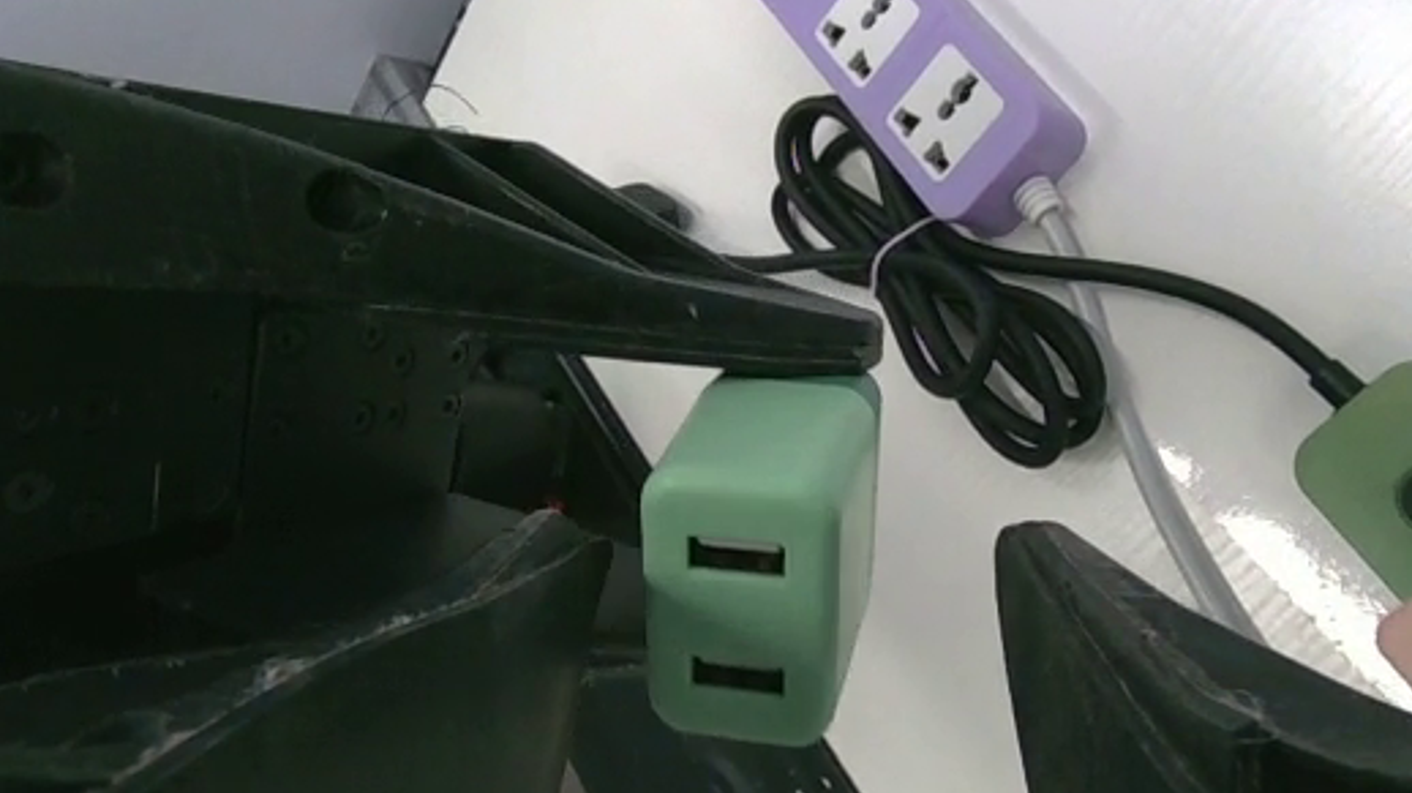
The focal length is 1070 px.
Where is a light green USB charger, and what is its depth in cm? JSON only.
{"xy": [759, 500], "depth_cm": 12.9}
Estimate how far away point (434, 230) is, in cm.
13.7
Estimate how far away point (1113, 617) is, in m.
0.102
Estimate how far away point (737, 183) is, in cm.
44.8
